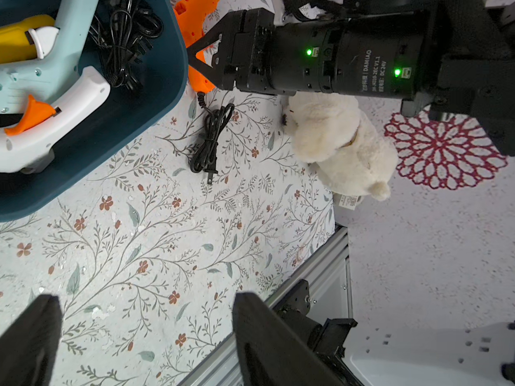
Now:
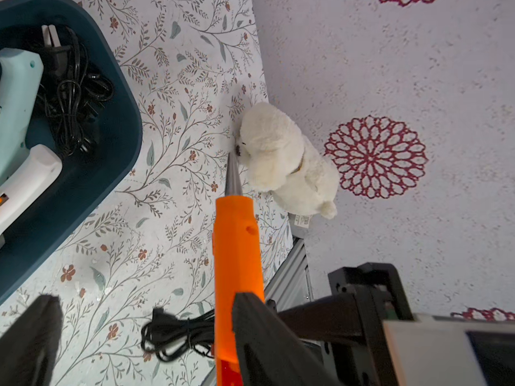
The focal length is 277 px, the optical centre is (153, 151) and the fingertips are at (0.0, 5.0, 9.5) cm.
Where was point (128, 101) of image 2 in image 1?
[176, 43]
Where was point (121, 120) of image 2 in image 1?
[168, 62]
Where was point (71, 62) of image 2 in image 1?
out of view
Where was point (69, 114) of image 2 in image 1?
[119, 46]
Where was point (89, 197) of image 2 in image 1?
[131, 131]
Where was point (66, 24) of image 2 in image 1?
out of view
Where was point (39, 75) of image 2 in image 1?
[95, 2]
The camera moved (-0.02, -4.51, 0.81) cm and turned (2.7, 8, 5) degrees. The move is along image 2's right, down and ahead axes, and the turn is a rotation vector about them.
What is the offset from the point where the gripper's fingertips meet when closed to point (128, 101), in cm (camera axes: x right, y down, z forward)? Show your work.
Same point in image 1: (176, 43)
Lens distortion: small
Without the rotation = (176, 43) rotated by (-2.7, -8, -5) degrees = (128, 58)
Parallax in y = 58 - 101 = -43 px
Pixels from centre = 58 - 151 = -93 px
Depth = (focal length * move down - pixels from centre * move ahead) / parallax = (277 * (-4.51) - (-93) * 0.81) / (-43) = (-1249.27 - (-75.33)) / (-43) = -1173.94 / (-43) = 27.3 cm
Right of the camera ~ -2.5 cm
Down from the camera ~ -4.6 cm
From the fingertips = (right, down, depth) - fingertips = (-2.5, -4.6, 27.3) - (0.0, 5.0, 9.5) = (-2.5, -9.6, 17.8) cm
Between the fingers? no
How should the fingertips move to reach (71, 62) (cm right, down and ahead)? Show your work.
Same point in image 1: out of view, so can't triangulate
Depth ~ 24.5 cm
Right of the camera ~ -7.3 cm
Down from the camera ~ -7.4 cm
From the fingertips = (right, down, depth) - fingertips = (-7.3, -7.4, 24.5) - (0.0, 5.0, 9.5) = (-7.3, -12.4, 15.0) cm
Between the fingers? no
